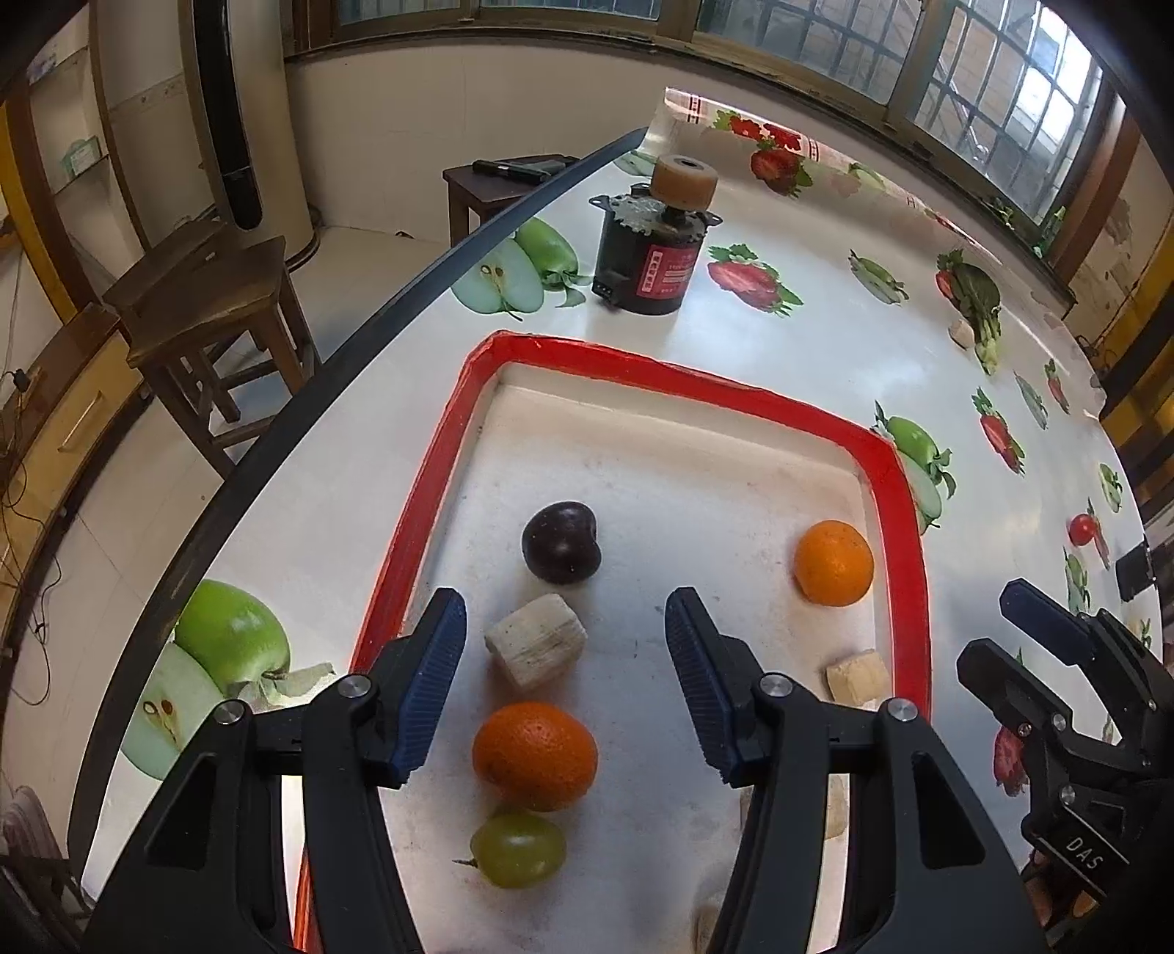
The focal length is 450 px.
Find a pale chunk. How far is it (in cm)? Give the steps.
Position in the image: (535, 652)
Endpoints: (501, 666), (578, 616)
Size in the image = √((578 − 501)² + (666 − 616)²) = 92 px
Real size ≈ 2.7 cm
Distance = focal length × real size ÷ size in the image = 450 × 2.7 ÷ 92 = 13.2 cm
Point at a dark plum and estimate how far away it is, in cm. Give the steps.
Position in the image: (560, 541)
Endpoints: (554, 504), (566, 585)
Size in the image = √((566 − 554)² + (585 − 504)²) = 82 px
Real size ≈ 2.7 cm
Distance = focal length × real size ÷ size in the image = 450 × 2.7 ÷ 82 = 14.8 cm
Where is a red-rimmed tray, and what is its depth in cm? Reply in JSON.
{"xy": [434, 483], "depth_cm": 15.1}
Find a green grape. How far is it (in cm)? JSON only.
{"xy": [517, 849], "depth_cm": 9.5}
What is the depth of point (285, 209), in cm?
124.4
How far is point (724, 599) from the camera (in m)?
0.163
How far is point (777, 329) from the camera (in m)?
0.260
